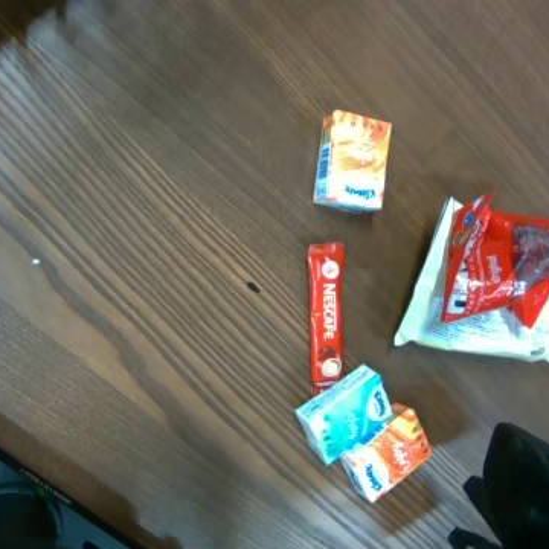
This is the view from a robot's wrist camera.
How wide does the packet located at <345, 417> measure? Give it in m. 0.075 m, roughly.
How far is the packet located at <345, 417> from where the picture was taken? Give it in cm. I'd say 39.9 cm.
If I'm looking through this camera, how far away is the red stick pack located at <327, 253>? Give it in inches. About 16.3 in from the camera.
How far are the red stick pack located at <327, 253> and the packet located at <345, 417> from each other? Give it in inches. I'd say 5.3 in.
